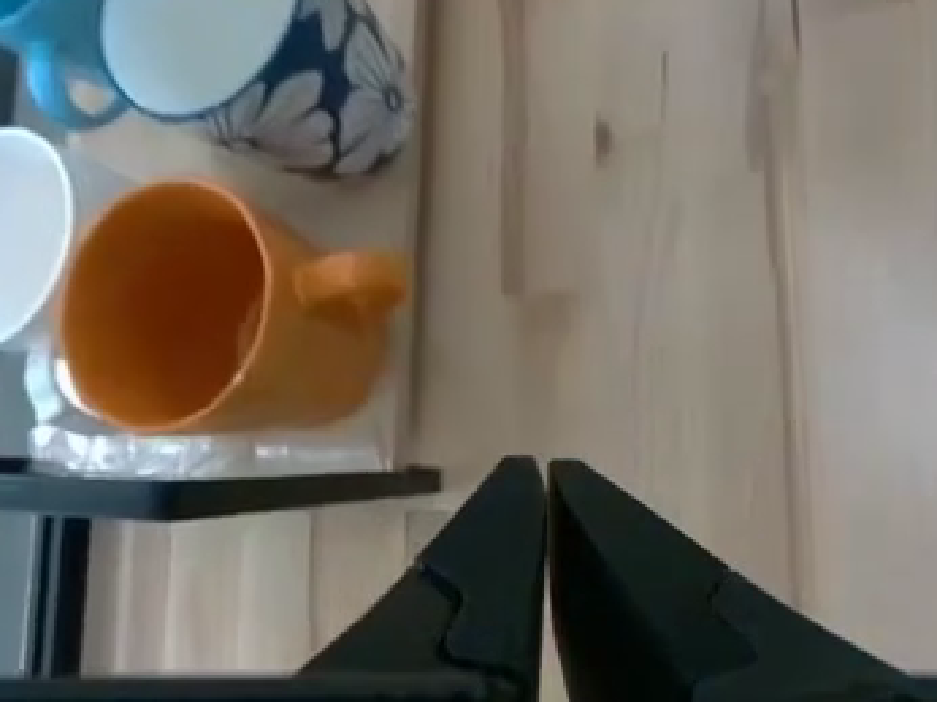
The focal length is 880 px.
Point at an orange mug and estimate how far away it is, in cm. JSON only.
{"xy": [223, 323], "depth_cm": 36.7}
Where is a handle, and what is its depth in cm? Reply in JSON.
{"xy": [356, 280], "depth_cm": 28.0}
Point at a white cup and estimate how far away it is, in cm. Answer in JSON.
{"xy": [17, 193], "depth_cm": 33.2}
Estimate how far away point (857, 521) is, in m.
0.33
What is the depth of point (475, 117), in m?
0.41
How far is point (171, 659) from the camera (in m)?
0.43
